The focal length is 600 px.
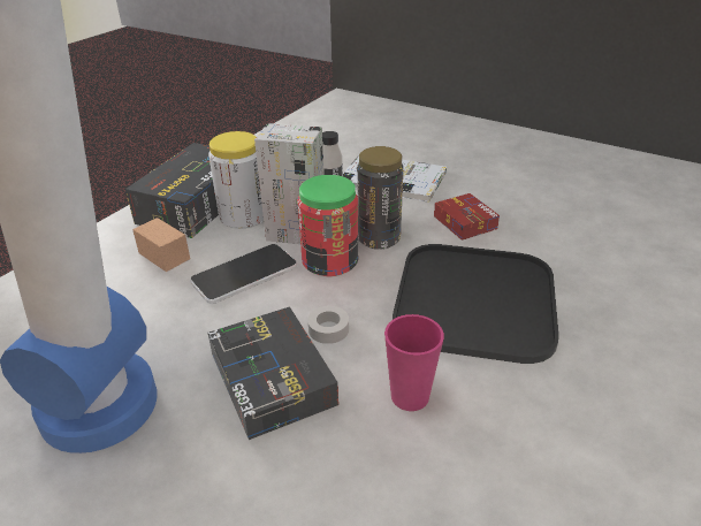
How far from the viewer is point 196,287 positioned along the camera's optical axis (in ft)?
2.917

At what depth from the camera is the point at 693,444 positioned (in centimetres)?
66.4

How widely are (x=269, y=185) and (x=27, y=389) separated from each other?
448mm

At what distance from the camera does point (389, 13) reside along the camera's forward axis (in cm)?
138.8

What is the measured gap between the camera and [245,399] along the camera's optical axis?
67.0cm

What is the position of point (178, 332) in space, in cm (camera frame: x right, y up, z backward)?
(-23.4, -9.4, -82.1)

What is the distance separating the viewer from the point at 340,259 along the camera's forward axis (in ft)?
2.938

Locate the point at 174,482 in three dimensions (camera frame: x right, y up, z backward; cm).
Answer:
(-18.5, -23.0, -63.3)

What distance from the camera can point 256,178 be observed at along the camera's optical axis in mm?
986

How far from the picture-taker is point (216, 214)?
1060 millimetres

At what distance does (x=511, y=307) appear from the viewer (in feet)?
2.785

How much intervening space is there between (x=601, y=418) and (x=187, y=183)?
28.37 inches

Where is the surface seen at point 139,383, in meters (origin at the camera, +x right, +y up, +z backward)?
(-0.245, -0.140, -0.699)

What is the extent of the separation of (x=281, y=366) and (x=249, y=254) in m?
0.288

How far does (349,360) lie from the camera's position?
0.773 meters
